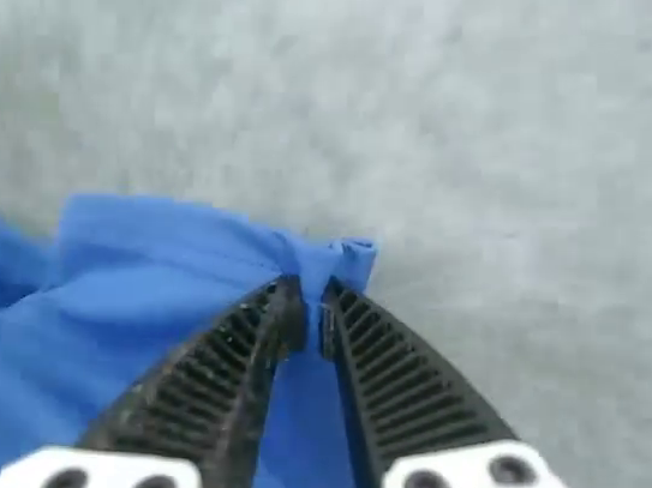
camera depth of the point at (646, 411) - 0.214m
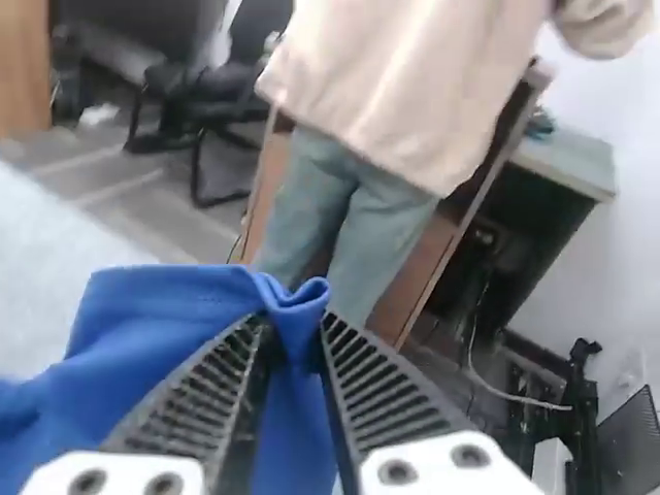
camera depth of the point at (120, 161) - 1.996m
